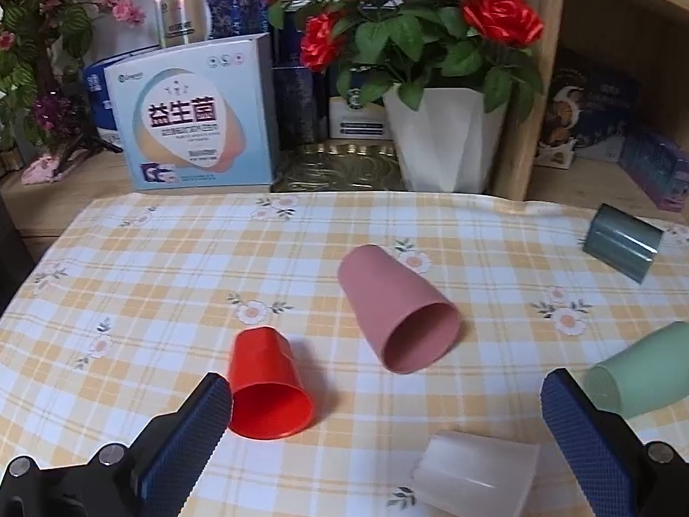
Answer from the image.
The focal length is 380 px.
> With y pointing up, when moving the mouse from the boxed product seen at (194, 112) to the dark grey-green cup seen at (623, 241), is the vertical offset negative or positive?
Negative.
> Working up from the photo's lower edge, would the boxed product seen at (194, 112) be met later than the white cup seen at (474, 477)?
Yes.
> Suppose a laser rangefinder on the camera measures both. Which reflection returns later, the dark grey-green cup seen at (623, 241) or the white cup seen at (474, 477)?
The dark grey-green cup.
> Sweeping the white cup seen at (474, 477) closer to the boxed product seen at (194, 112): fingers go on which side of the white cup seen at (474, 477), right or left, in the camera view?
Right.
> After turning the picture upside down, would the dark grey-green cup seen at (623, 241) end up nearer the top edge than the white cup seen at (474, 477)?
No.
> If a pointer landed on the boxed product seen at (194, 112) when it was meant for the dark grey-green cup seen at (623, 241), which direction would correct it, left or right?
Right.
